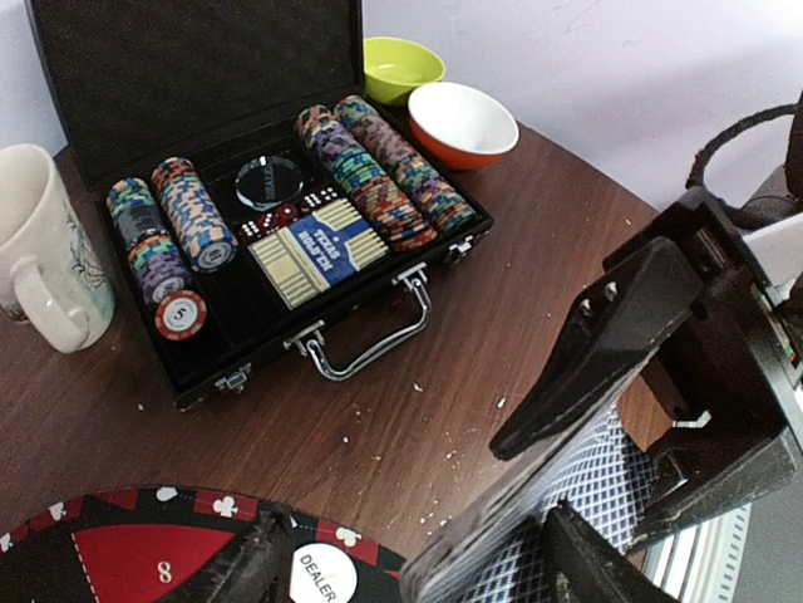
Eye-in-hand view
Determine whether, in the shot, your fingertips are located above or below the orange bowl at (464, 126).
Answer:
Below.
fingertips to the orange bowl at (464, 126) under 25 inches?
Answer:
Yes.
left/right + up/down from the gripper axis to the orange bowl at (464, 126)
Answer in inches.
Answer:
1.9 inches to the right, then 3.6 inches up.
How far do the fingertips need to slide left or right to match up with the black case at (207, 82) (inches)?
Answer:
7.4 inches to the left.
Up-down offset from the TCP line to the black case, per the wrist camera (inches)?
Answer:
5.7 inches up.
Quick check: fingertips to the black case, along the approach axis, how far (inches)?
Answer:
11.6 inches.
